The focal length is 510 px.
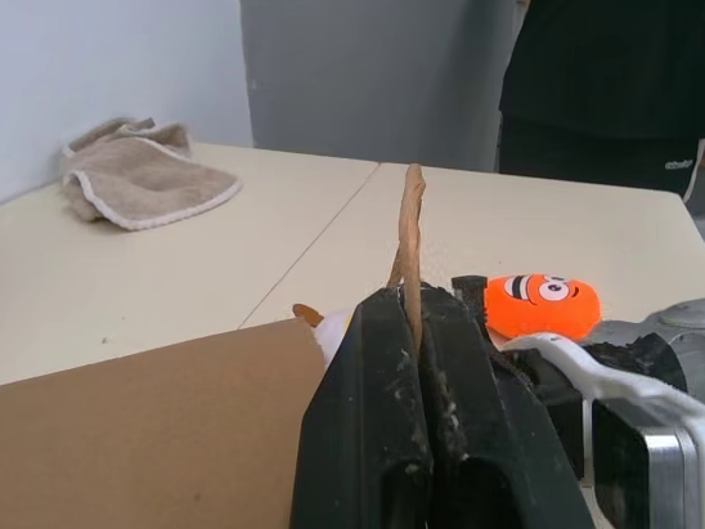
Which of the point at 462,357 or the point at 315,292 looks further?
the point at 315,292

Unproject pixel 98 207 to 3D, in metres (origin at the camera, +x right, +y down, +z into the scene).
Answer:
(-0.261, -0.058, 0.523)

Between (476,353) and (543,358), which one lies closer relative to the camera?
(476,353)

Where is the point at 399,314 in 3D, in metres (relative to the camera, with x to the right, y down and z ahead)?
(0.007, 0.007, 0.074)

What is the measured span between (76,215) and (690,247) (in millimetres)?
653

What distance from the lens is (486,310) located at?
1.184 ft

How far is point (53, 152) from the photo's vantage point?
25.19 inches

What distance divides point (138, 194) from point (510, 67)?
647 millimetres

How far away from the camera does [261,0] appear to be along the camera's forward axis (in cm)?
90.8

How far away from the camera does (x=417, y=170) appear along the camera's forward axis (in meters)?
0.12

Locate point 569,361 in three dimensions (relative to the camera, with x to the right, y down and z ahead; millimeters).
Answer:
(81, 36, 187)

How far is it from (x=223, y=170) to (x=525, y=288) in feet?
1.55

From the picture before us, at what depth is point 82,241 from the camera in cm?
51.5

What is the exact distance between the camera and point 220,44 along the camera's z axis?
0.88m

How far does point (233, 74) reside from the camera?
0.93m

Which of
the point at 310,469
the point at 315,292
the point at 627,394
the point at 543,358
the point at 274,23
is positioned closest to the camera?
the point at 310,469

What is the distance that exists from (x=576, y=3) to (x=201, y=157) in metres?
0.66

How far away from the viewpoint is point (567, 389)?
6.96 inches

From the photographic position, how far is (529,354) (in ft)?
0.68

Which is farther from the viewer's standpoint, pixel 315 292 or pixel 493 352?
pixel 315 292

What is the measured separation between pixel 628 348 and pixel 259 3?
2.969ft

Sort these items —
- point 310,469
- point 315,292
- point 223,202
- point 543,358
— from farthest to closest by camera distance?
point 223,202
point 315,292
point 543,358
point 310,469

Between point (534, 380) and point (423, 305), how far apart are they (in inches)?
5.33
